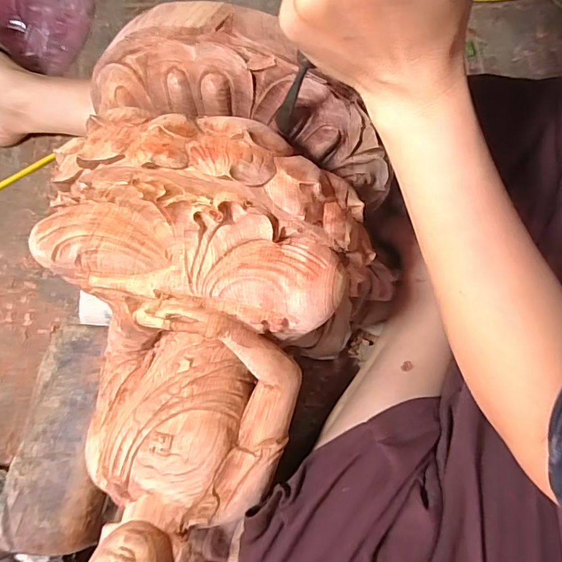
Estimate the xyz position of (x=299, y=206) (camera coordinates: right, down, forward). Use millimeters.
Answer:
(12, -47, 253)

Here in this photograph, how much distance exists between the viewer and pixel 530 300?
21.8 centimetres

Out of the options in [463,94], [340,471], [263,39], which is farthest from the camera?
[340,471]

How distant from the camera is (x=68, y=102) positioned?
485mm

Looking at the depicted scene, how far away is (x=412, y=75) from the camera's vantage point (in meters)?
0.181

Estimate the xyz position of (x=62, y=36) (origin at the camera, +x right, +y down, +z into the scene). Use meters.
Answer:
(-0.298, -0.341, 0.573)

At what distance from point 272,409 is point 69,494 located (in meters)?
0.176

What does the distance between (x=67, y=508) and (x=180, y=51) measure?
34.9 cm

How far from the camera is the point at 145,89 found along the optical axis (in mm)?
293

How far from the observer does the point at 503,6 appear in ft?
1.733

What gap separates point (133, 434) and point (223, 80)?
24.5cm

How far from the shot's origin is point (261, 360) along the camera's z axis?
1.044 feet

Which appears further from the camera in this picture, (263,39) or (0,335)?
(0,335)

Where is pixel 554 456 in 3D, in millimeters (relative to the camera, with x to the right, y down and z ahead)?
(132, 82, 213)

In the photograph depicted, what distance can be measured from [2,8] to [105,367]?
522mm

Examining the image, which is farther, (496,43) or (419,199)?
(496,43)

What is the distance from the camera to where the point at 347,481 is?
12.75 inches

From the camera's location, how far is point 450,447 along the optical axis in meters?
0.330

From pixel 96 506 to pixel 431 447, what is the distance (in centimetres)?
26.2

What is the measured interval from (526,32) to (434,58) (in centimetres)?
50.7

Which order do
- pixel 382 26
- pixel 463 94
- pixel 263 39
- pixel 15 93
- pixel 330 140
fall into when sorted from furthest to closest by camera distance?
pixel 15 93
pixel 330 140
pixel 263 39
pixel 463 94
pixel 382 26

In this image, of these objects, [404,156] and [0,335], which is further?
[0,335]

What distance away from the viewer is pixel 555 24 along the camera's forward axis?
52.1cm
